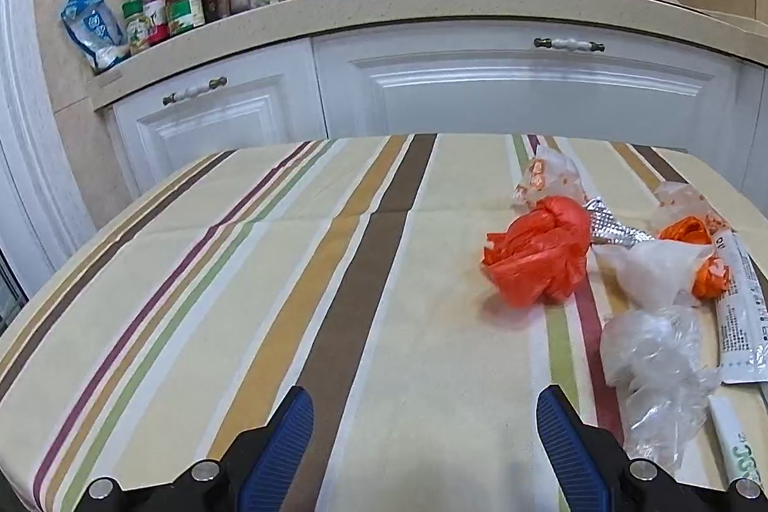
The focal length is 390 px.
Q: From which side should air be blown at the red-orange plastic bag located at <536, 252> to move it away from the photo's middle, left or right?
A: Left.
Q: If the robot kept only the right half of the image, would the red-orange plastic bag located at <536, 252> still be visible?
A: Yes.
